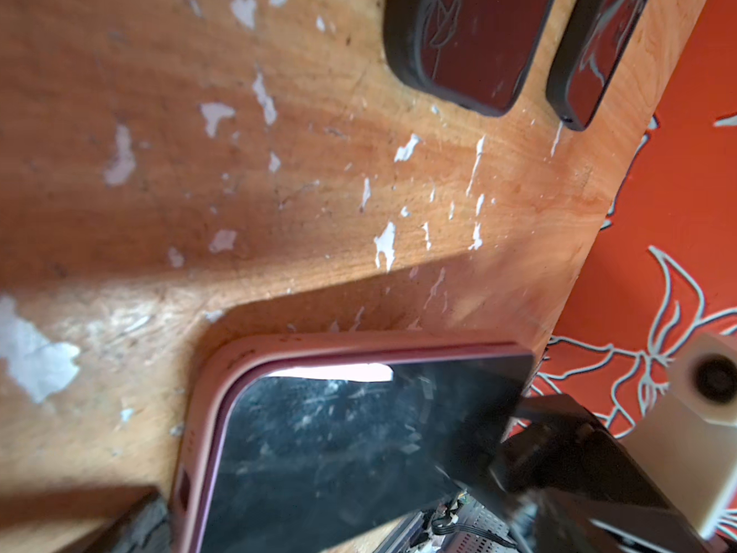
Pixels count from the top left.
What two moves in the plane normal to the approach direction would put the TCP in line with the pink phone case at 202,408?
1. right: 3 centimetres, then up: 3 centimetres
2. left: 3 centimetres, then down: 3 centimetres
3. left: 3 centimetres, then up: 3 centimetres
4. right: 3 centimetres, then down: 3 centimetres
3
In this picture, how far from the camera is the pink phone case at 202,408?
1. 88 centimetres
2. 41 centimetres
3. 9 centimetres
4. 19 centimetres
3
